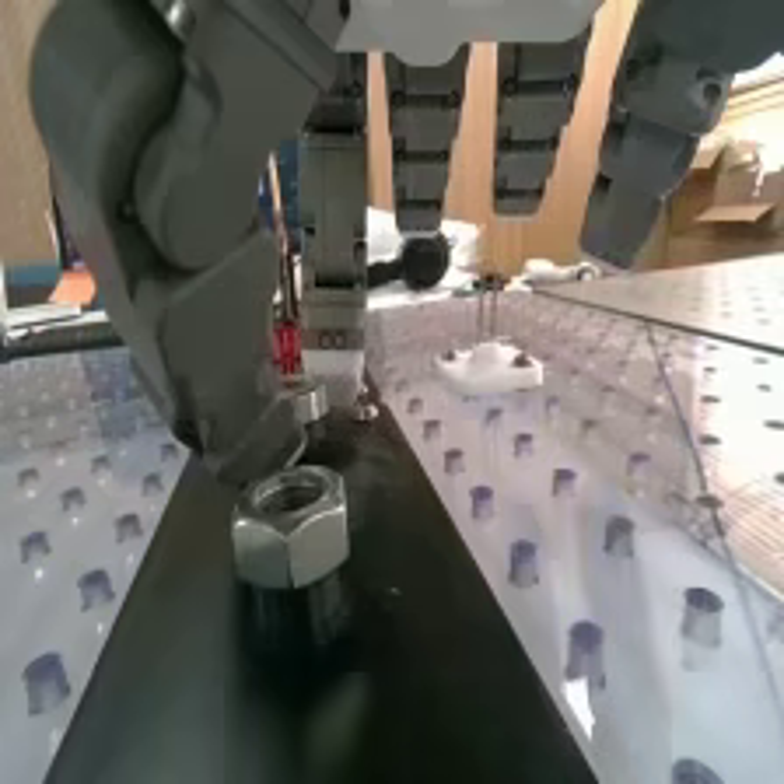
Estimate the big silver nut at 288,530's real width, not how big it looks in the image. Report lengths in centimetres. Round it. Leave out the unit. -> 2
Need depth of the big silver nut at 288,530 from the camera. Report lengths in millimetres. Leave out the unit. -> 74
